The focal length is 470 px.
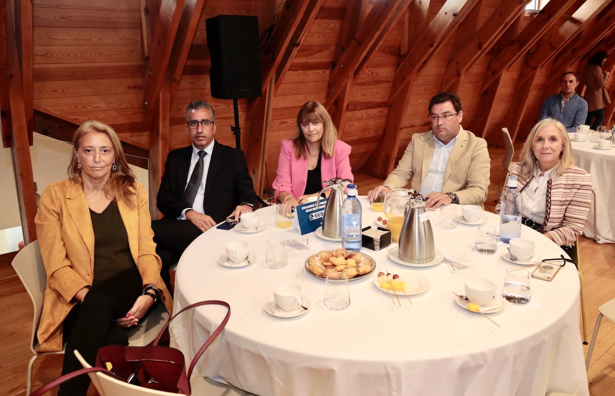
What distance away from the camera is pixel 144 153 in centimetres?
420

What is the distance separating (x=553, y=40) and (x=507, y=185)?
5678 millimetres

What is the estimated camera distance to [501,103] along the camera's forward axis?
7375 mm

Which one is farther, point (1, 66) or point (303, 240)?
point (1, 66)

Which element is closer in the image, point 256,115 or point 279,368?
point 279,368

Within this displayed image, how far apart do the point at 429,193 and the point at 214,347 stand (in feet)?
6.38

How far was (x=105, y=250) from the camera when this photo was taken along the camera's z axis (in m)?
2.12

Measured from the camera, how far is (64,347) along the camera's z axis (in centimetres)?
188

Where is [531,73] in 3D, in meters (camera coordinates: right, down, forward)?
(3.37, -1.87, 7.10)

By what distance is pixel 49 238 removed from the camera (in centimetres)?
198

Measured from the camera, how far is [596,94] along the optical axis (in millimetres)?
7160

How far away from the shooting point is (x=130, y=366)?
137 cm

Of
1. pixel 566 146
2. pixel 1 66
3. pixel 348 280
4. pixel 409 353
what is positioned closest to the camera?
pixel 409 353

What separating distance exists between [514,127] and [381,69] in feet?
11.2

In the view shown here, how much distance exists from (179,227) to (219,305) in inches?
51.6

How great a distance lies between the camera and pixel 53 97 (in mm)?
3383

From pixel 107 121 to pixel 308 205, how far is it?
2.36 m

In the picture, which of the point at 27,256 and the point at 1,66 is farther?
the point at 1,66

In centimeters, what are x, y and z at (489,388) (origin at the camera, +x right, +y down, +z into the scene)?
(50, 53, 131)

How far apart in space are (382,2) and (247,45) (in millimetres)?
1507

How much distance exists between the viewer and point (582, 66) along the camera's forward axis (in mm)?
8312

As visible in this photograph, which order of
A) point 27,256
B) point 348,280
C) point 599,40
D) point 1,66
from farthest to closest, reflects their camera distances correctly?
point 599,40
point 1,66
point 27,256
point 348,280

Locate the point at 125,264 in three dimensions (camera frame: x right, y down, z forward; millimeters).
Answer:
(-826, 301, 2150)
